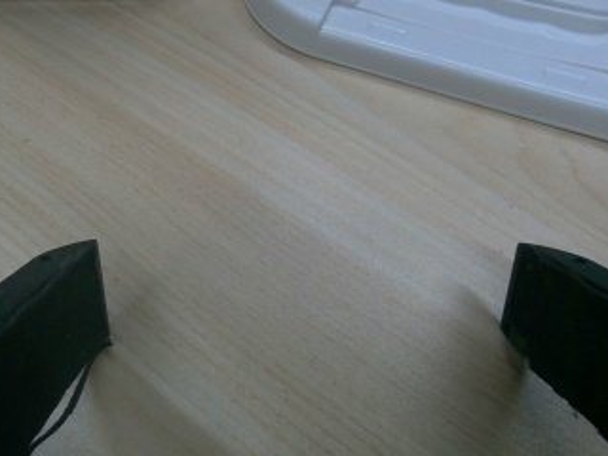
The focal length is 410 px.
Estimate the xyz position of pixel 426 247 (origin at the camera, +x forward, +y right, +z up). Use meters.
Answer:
(0.110, 0.031, -0.005)

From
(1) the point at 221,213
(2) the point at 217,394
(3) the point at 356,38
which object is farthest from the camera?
(3) the point at 356,38

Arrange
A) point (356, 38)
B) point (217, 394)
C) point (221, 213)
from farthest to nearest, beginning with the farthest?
point (356, 38) → point (221, 213) → point (217, 394)

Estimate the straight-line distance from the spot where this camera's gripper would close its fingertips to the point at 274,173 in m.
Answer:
0.023

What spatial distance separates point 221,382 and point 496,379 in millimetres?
62

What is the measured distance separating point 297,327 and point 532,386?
0.177 ft

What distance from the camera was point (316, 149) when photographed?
0.122 metres

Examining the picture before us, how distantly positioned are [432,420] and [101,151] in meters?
0.111

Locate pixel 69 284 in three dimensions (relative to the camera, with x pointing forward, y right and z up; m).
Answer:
(0.065, -0.039, -0.009)

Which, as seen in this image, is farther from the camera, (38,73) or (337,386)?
(38,73)

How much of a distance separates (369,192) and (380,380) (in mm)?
49

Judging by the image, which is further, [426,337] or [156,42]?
[156,42]

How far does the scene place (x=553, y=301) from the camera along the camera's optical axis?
77 mm

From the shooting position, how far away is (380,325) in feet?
0.327

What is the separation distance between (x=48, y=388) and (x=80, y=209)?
59 millimetres

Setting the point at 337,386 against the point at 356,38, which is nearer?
the point at 337,386

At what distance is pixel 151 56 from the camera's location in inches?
5.28

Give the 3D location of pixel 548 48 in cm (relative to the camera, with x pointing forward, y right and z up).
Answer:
(13.6, 7.6, 5.7)

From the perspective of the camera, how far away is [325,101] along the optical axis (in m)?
0.130

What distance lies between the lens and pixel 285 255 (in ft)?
0.347

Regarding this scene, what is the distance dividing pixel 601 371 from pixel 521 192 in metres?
0.062

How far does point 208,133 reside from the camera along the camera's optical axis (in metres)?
0.121

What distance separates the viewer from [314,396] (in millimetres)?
91

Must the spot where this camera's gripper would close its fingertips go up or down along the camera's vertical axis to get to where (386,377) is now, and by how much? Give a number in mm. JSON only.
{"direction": "down", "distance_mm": 27}

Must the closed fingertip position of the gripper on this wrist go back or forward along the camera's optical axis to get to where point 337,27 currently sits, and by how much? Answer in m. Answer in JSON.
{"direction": "forward", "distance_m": 0.019}

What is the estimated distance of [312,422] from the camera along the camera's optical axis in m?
0.089

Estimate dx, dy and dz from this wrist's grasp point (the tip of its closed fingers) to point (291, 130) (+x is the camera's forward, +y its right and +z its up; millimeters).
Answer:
(12, -3, 36)
